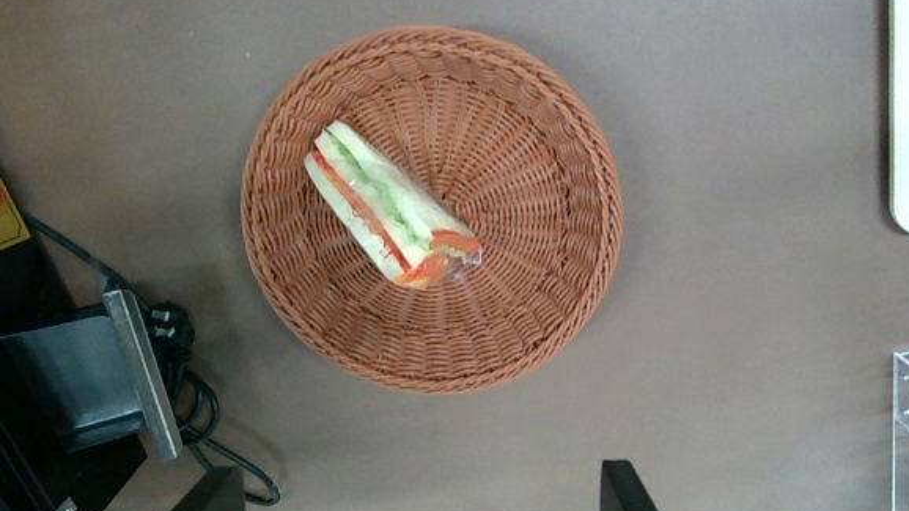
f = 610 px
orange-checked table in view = no
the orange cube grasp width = no orange cube in this image
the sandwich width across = 61 mm
